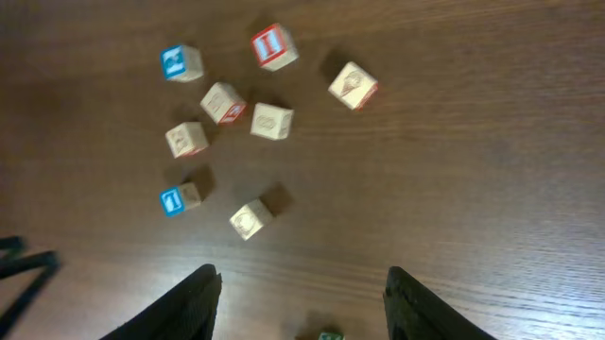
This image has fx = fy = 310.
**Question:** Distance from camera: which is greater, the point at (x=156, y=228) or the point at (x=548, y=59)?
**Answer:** point at (x=156, y=228)

